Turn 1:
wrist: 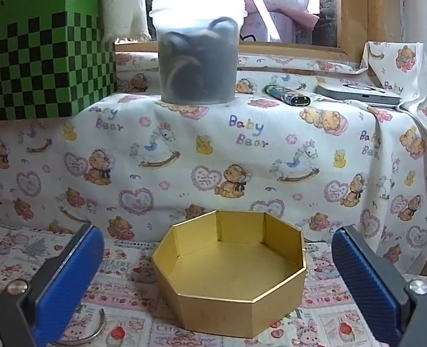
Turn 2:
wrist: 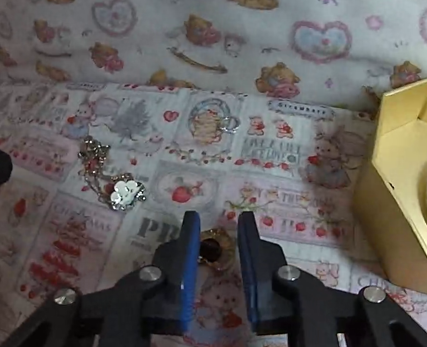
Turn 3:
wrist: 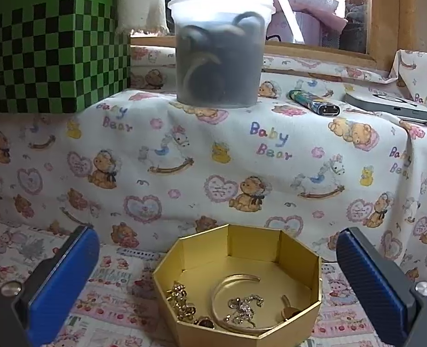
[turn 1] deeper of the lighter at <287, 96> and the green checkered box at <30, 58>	The lighter
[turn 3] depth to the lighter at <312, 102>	0.240m
